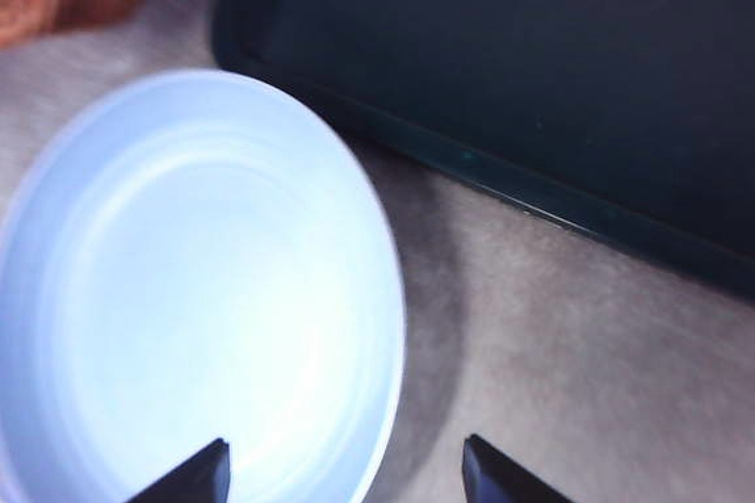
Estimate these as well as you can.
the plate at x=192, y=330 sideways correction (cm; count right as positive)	-6.5
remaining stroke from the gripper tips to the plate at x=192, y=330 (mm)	124
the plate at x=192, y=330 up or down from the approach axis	down
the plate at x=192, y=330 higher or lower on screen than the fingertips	higher
